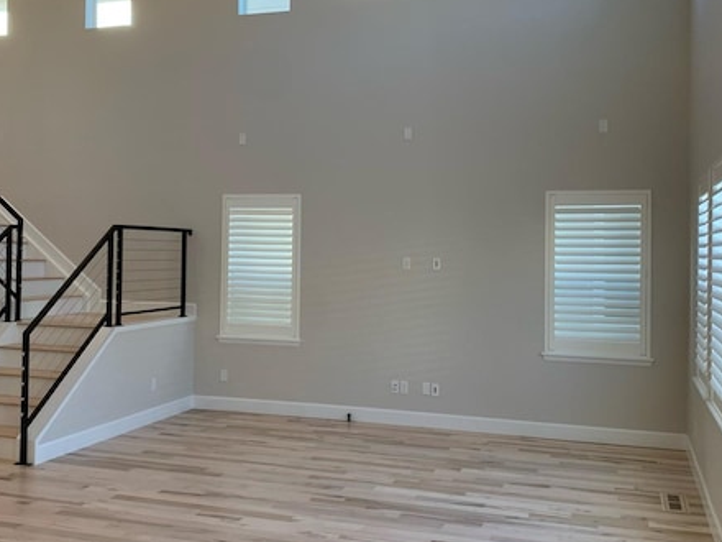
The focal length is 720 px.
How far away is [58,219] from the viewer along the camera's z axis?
314 inches

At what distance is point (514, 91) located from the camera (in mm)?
6534

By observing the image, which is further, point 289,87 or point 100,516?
point 289,87

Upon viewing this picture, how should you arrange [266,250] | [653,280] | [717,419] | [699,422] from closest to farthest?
[717,419] < [699,422] < [653,280] < [266,250]

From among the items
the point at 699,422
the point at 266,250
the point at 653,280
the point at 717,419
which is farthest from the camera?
the point at 266,250

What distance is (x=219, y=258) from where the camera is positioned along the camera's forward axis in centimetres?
745

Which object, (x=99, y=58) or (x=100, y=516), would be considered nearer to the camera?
(x=100, y=516)

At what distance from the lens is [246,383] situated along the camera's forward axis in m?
7.40

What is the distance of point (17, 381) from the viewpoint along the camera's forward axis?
6261mm

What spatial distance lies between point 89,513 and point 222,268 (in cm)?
334

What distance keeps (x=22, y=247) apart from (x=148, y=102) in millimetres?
1986

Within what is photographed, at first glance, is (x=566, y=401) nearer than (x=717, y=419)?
No

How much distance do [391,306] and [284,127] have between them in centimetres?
210

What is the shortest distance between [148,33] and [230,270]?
274 cm

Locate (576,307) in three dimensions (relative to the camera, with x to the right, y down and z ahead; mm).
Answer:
(1900, 323, 6372)

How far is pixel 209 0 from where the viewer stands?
24.6ft

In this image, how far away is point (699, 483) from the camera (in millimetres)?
5050

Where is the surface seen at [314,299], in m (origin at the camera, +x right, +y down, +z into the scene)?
(-0.46, 0.28, 7.15)

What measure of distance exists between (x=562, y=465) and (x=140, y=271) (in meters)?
4.58

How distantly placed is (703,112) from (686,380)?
2.28m

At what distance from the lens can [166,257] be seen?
752cm

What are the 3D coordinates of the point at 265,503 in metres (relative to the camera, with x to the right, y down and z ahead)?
(-0.62, 1.49, 4.68)

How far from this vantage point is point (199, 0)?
7521 millimetres
